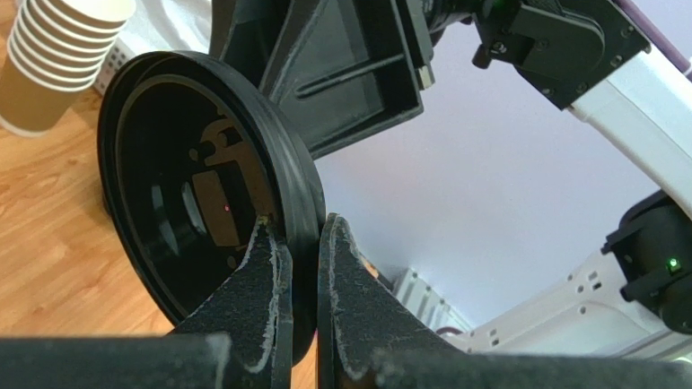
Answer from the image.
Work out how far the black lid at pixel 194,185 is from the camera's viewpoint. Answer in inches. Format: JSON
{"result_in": 7.2}
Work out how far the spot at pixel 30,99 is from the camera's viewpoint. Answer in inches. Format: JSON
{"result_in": 21.7}
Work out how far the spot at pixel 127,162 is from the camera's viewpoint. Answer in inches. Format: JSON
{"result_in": 6.8}
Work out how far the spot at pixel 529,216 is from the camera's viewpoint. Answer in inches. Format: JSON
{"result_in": 33.3}
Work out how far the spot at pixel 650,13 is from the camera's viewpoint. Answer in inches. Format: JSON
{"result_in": 27.0}
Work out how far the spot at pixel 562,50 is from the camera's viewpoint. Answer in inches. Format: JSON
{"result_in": 11.7}
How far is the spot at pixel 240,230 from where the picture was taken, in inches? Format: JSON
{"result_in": 6.9}
